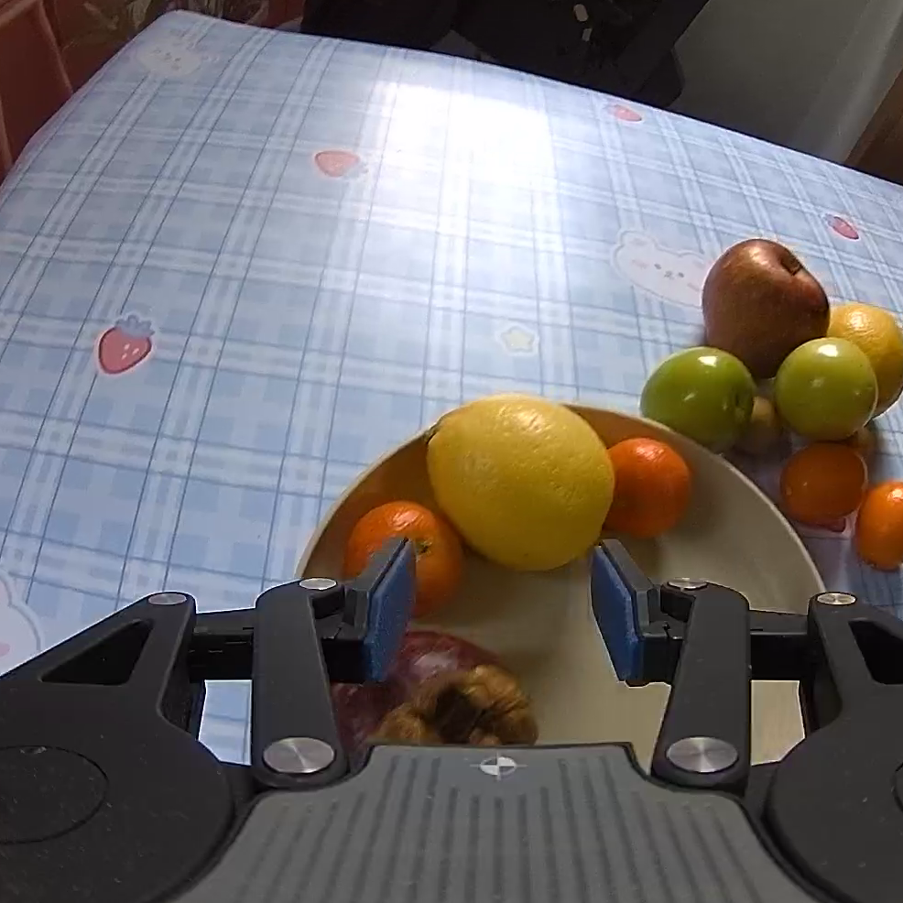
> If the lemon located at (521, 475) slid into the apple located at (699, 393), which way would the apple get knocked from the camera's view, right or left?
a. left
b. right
b
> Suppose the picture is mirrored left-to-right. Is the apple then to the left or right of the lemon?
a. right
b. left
b
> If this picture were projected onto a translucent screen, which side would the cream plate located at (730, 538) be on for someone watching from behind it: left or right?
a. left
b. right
a
